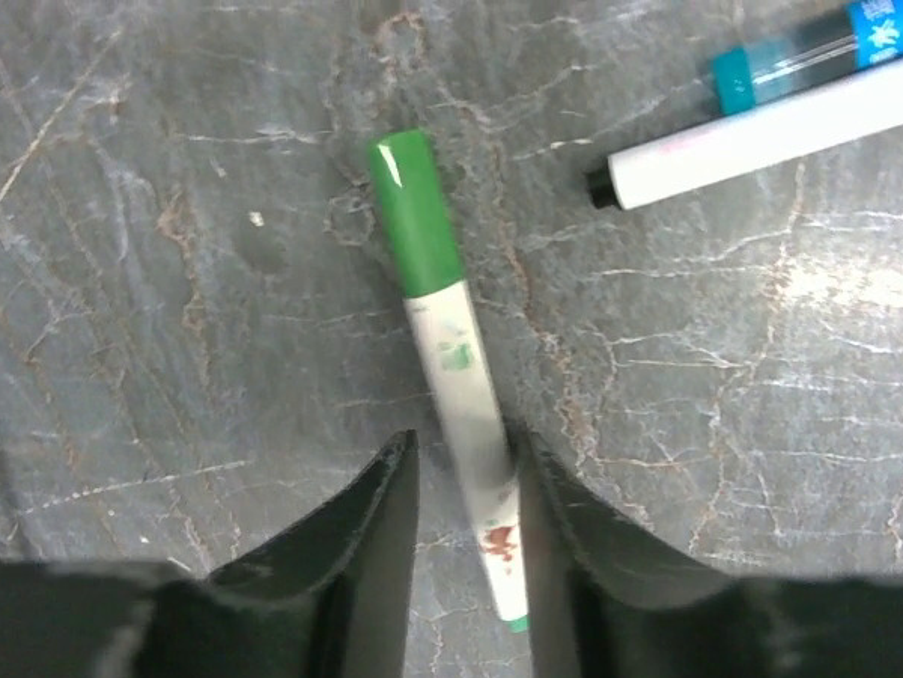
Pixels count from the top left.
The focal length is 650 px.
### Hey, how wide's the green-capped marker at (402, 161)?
1.2 centimetres

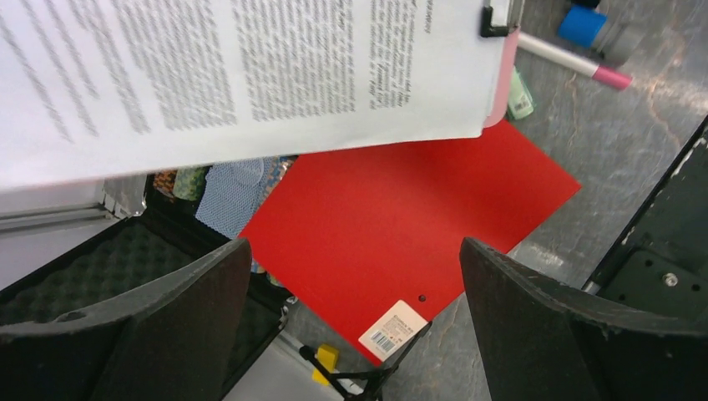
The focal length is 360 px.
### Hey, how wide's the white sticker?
4.0 centimetres

